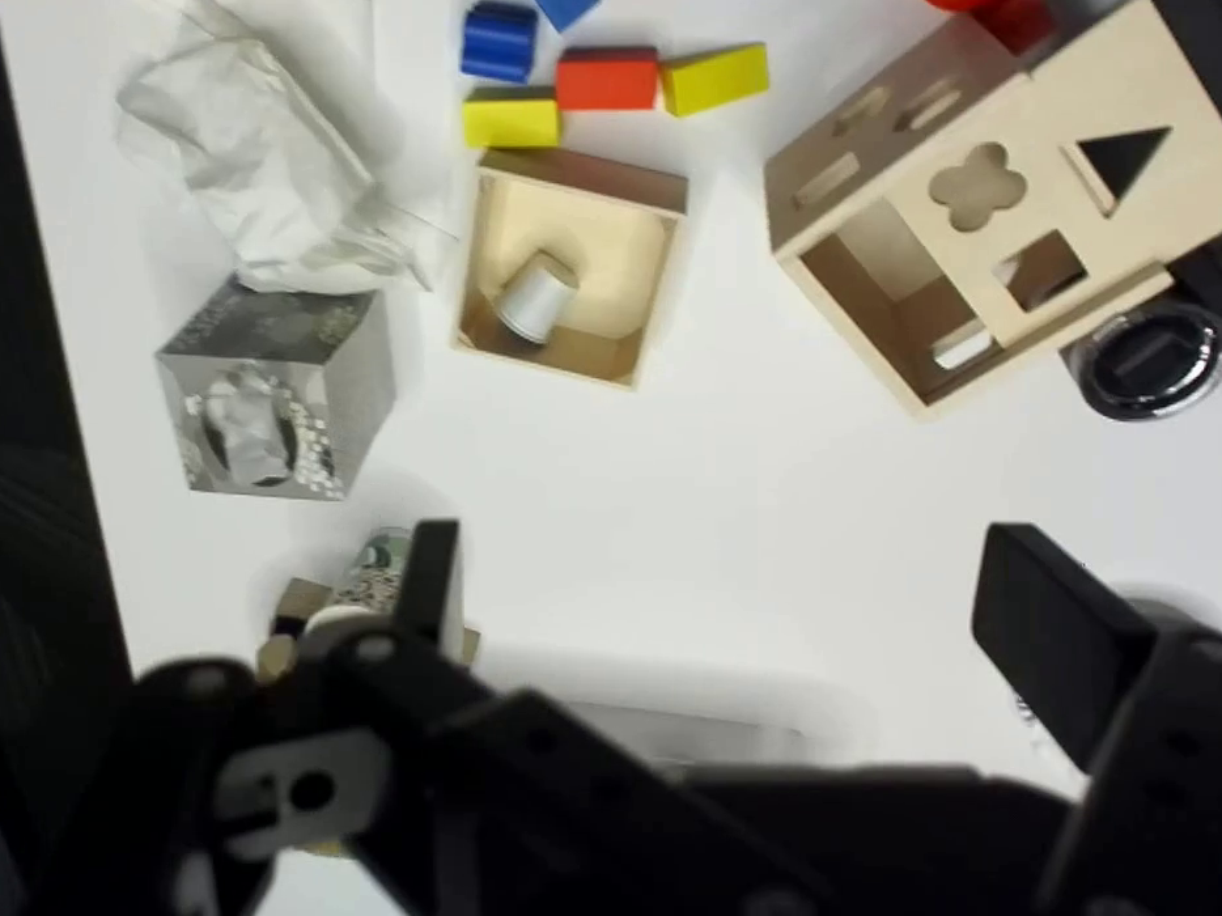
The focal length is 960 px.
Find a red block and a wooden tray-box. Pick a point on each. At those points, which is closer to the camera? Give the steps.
Red block: at (606, 76), depth ≈ 56.9 cm
Wooden tray-box: at (582, 207), depth ≈ 64.3 cm
Comparison: 56.9 < 64.3
Answer: red block
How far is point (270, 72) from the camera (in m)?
0.582
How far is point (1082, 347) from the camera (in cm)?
50.1
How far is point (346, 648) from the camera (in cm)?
11.4
